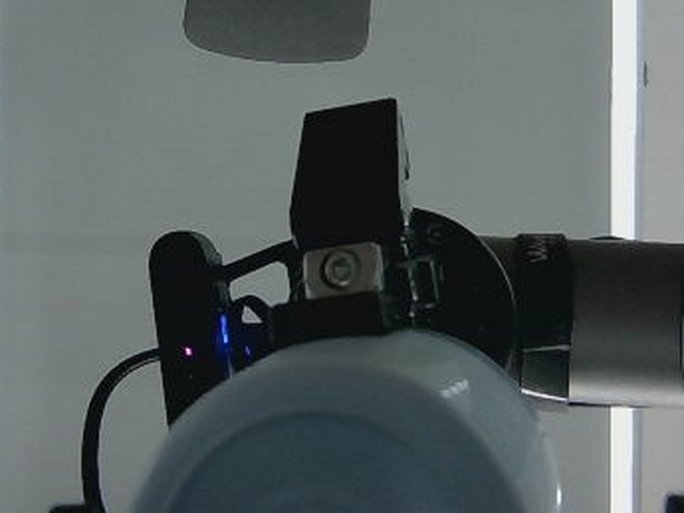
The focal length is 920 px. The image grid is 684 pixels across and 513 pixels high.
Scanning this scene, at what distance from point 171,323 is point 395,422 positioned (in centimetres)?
19.8

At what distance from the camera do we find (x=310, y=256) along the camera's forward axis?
208 millimetres

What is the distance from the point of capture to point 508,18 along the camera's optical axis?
2427 millimetres

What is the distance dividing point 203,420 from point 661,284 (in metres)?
0.30

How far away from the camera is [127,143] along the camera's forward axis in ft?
7.81

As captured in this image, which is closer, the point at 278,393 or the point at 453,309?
the point at 278,393

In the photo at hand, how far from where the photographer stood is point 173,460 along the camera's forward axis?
0.493ft

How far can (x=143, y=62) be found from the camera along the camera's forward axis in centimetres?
237.0

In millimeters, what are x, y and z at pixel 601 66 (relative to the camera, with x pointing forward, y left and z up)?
(2457, -692, 508)

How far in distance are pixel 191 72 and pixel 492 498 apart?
7.664ft

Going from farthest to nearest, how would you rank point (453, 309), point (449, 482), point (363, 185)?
point (453, 309)
point (363, 185)
point (449, 482)

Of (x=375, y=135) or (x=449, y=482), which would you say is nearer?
(x=449, y=482)

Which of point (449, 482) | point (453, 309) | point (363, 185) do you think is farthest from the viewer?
point (453, 309)

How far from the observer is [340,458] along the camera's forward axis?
0.470 ft

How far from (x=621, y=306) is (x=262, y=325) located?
0.17 meters

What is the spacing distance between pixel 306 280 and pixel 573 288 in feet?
0.77

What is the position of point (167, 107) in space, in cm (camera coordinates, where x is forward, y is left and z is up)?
(238.1, 45.7, 38.9)

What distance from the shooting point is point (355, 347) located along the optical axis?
0.16 m

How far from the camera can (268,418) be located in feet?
0.48

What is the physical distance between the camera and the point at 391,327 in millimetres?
180

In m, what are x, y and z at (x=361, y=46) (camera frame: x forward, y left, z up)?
(2.067, -0.045, 0.477)

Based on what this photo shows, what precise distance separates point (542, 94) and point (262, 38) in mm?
825
